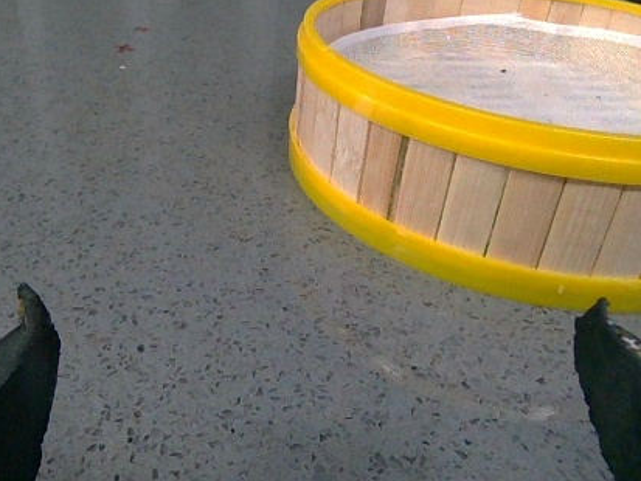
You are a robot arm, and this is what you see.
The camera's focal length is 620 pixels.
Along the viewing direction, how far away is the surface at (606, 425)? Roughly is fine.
Looks like 10 centimeters.
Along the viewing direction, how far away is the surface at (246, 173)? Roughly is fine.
Looks like 29 centimeters.
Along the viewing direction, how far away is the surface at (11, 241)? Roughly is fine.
Looks like 23 centimeters.
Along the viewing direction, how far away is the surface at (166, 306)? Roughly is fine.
Looks like 21 centimeters.
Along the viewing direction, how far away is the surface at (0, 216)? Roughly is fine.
Looks like 24 centimeters.
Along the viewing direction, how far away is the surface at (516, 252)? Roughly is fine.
Looks like 22 centimeters.
